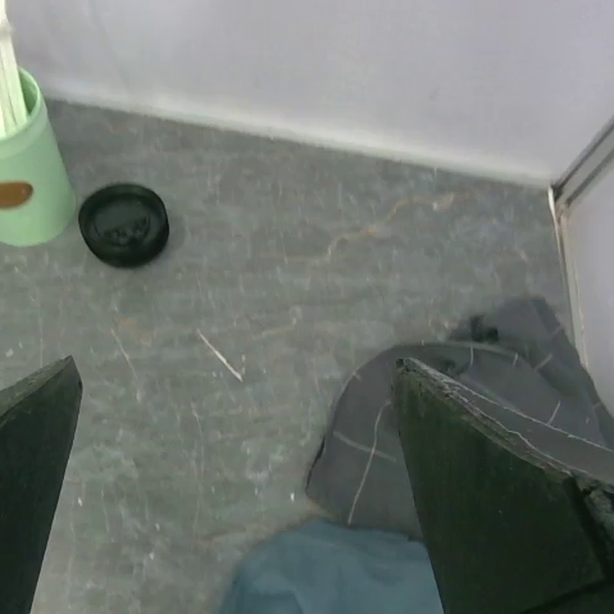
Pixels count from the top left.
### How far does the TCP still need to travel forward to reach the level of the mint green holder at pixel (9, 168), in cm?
Approximately 34.2 centimeters

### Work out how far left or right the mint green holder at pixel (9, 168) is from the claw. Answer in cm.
21.2 centimeters to the left

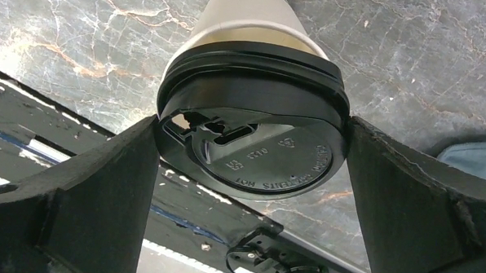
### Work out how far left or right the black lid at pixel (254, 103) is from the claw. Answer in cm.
0.1 centimeters to the right

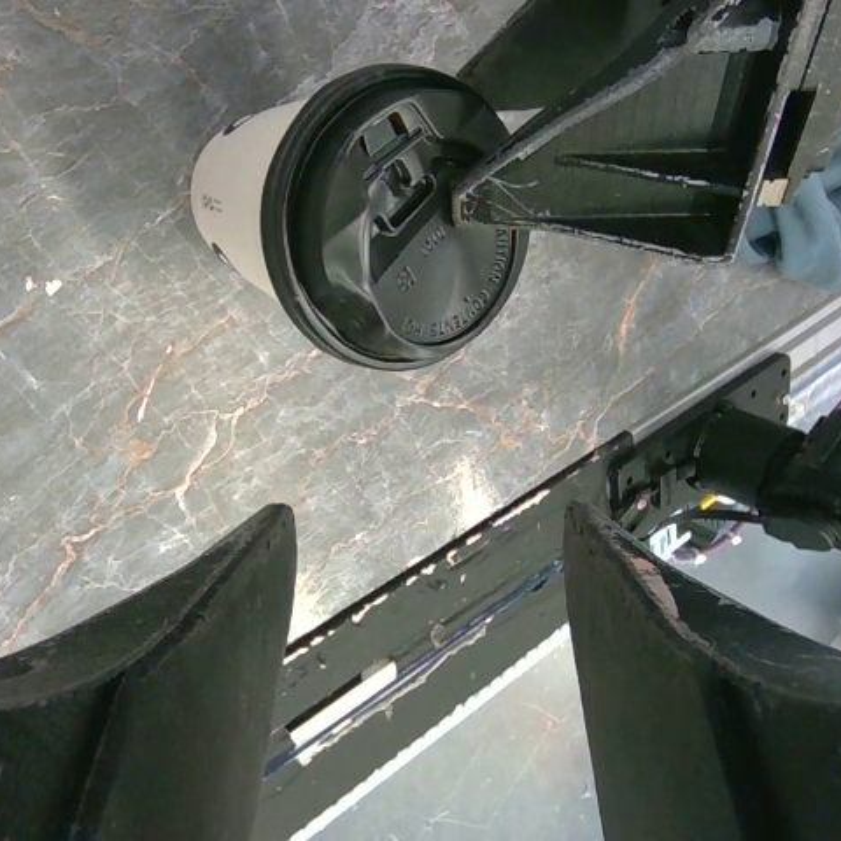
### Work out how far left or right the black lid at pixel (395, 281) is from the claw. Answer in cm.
0.9 centimeters to the left

